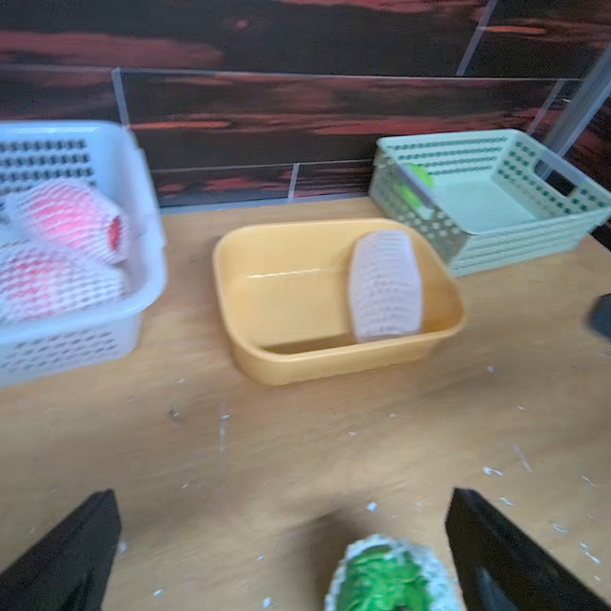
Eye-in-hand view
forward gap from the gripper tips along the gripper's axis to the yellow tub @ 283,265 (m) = 0.32
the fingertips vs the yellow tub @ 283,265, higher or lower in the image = lower
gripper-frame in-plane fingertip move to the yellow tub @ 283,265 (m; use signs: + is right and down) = [0.01, 0.05]
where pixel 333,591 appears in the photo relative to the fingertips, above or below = below
